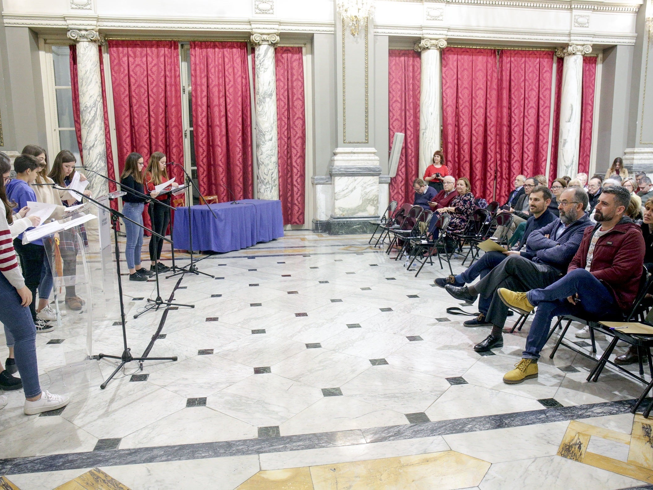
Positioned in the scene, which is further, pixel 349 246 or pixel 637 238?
pixel 349 246

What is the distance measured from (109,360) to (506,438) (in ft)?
8.37

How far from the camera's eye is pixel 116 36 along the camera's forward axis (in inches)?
336

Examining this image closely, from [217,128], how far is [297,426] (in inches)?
282

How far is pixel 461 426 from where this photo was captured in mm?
2631

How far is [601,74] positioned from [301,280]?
308 inches

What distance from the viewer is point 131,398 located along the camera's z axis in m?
2.98

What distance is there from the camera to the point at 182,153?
29.5ft

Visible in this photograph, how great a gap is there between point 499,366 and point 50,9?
27.3 feet

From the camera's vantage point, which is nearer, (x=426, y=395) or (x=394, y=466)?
(x=394, y=466)

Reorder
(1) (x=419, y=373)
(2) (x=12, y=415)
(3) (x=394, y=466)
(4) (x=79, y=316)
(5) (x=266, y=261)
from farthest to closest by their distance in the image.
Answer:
(5) (x=266, y=261) > (4) (x=79, y=316) > (1) (x=419, y=373) > (2) (x=12, y=415) > (3) (x=394, y=466)

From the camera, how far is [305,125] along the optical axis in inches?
366

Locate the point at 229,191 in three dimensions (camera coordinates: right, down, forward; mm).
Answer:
(-1717, -940, 9195)

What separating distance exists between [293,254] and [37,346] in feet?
12.9

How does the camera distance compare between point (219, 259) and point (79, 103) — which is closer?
point (219, 259)

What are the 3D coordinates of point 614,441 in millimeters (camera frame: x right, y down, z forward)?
(1365, 934, 2471)

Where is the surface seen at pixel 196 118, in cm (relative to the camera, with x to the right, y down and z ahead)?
(-223, -217, 889)

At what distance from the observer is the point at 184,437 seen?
8.38ft

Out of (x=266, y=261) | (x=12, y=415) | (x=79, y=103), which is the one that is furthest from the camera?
(x=79, y=103)

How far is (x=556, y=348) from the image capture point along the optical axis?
137 inches

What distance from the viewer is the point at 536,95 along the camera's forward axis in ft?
32.1

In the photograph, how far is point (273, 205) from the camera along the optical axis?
8547 millimetres

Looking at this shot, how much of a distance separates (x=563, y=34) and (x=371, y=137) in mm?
4051
